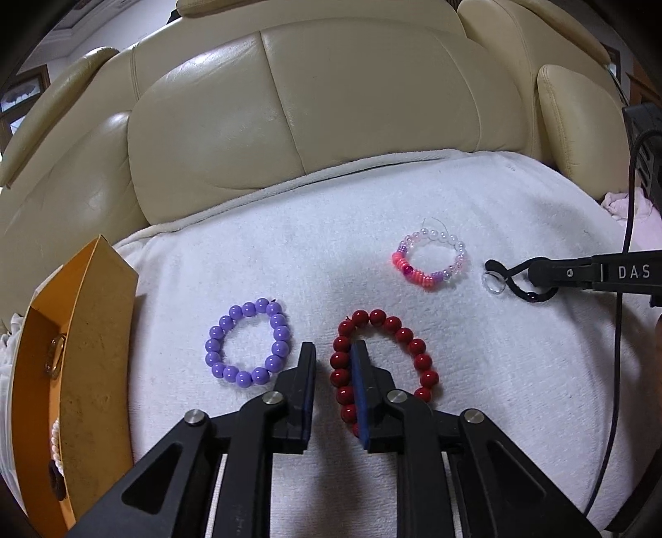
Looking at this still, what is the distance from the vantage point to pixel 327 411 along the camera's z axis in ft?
0.372

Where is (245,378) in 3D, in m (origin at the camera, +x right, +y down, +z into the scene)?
(-0.045, 0.051, 0.124)

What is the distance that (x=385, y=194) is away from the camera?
0.229 m

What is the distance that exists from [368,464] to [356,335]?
6.9cm

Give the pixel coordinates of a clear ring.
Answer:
[492,284]

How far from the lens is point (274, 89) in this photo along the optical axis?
0.739ft

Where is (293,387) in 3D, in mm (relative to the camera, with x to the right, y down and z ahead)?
(-13, 38, 86)

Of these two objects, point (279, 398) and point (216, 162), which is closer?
point (279, 398)

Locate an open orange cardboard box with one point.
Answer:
[99, 331]

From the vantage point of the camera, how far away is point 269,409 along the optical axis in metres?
0.071

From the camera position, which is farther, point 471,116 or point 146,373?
point 471,116

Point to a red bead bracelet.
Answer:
[418,346]

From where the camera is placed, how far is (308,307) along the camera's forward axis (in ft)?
0.510

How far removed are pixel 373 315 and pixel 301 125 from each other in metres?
0.228

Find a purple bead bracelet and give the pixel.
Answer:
(248, 344)

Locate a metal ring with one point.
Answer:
(56,354)

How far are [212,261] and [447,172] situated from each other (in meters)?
0.264

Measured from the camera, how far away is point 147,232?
0.905ft

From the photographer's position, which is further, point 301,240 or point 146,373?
point 301,240

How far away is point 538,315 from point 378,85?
296 mm

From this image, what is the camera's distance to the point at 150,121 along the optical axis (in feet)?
0.782

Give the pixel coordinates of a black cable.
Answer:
(619, 331)

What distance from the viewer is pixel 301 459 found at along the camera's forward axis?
99 millimetres
